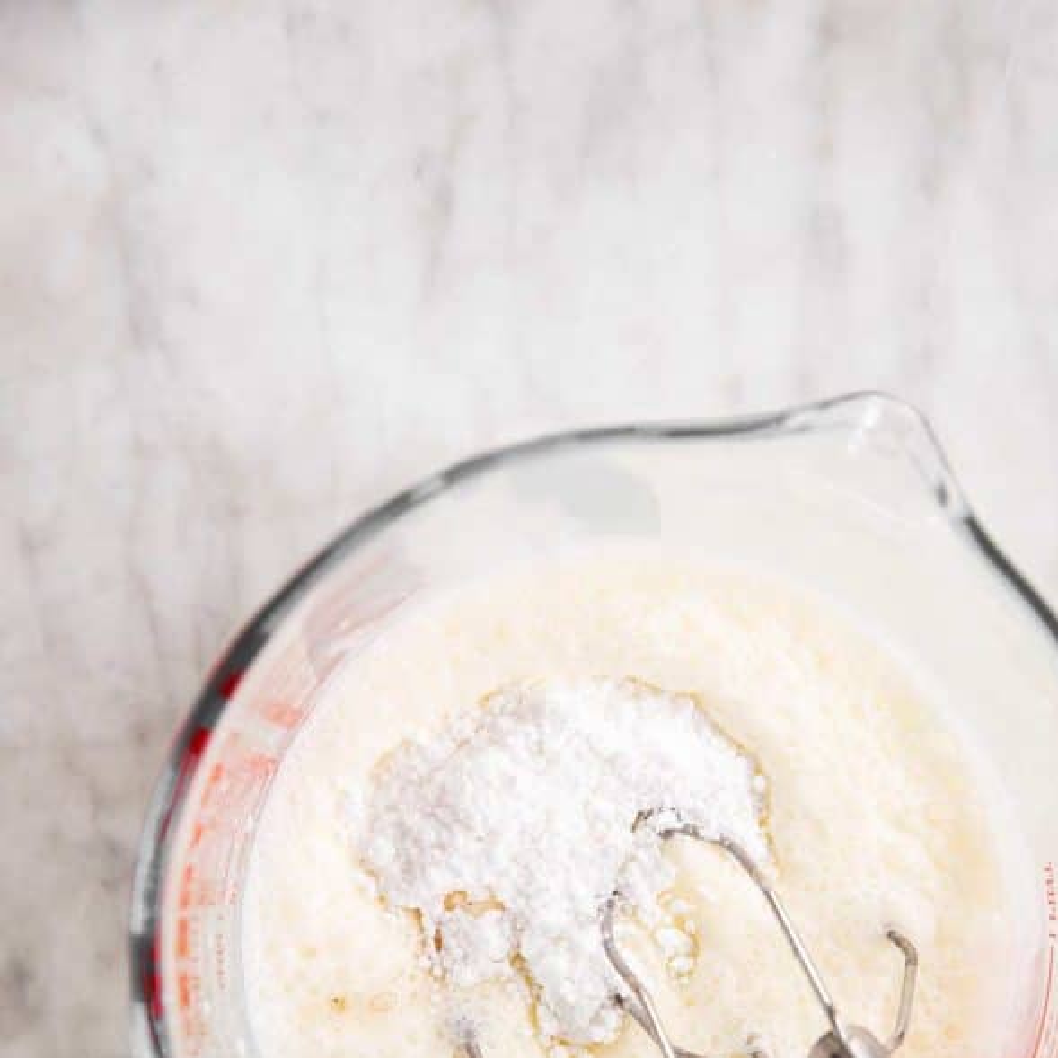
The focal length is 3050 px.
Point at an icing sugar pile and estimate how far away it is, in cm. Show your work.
Location: (554, 836)
Endpoints: (396, 906), (735, 744)
Size in the image = √((735 - 396)² + (906 - 744)²) = 376 px
True size ≈ 7.2 cm
Depth = focal length · true size / size in the image = 3050 · 7.2 / 376 = 58.4 cm
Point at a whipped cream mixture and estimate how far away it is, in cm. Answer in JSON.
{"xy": [514, 891], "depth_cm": 58.3}
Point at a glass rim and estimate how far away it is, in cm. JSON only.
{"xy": [203, 730], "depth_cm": 56.2}
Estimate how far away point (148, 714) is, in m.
0.65
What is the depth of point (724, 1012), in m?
0.59
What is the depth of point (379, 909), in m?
0.59
